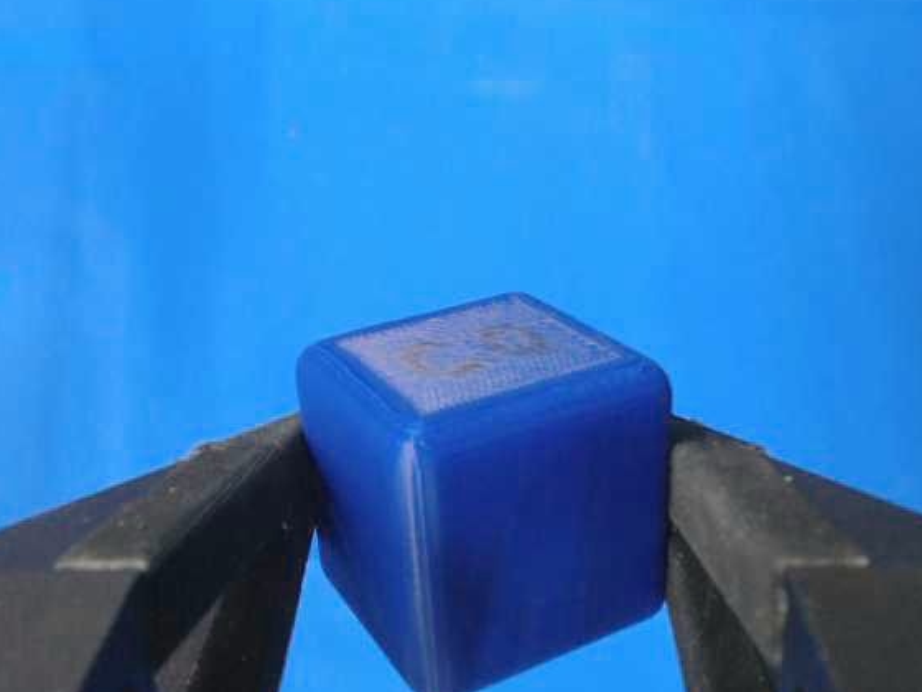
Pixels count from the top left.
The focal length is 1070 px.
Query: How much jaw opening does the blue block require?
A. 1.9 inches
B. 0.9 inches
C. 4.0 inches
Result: A. 1.9 inches
